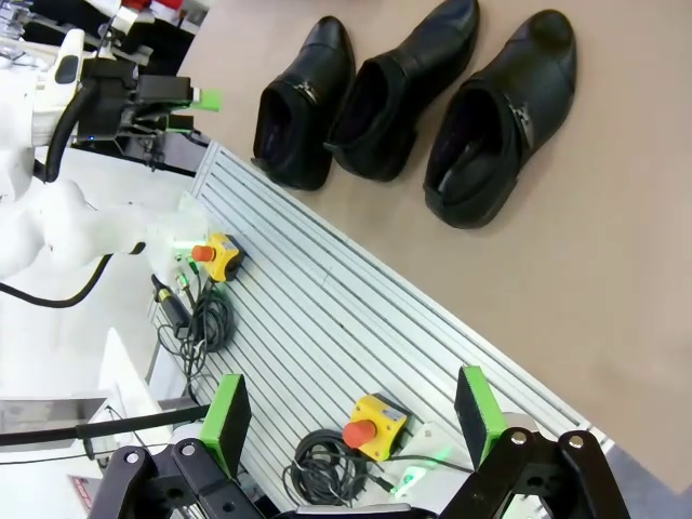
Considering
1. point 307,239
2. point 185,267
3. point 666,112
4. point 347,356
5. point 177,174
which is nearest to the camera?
point 666,112

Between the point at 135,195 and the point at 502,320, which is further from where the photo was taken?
the point at 135,195

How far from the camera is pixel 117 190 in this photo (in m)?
1.01

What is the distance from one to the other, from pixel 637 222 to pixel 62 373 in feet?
6.40

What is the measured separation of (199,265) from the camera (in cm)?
88.7

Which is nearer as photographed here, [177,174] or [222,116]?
[222,116]

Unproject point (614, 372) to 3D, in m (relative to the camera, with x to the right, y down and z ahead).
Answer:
(0.261, 0.104, 0.309)

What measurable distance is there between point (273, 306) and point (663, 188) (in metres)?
0.69

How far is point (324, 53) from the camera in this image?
0.49m

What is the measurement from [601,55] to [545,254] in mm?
234

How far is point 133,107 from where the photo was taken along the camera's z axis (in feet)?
1.19

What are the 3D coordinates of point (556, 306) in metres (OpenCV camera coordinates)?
(0.209, 0.041, 0.351)

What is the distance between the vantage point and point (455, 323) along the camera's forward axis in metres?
0.55

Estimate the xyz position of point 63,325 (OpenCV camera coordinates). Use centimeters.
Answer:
(-118.8, 25.4, 134.2)

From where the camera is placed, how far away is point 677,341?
0.27 meters

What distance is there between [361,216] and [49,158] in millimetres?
378

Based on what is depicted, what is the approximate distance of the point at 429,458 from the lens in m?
0.53

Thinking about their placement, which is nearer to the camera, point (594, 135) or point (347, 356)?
point (594, 135)

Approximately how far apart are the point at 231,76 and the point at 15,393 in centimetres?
161.8

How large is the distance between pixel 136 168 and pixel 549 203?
1.12m

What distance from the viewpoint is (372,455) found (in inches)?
21.32

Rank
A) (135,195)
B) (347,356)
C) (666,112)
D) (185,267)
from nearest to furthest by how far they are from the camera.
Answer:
1. (666,112)
2. (347,356)
3. (185,267)
4. (135,195)

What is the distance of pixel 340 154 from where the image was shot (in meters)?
0.41
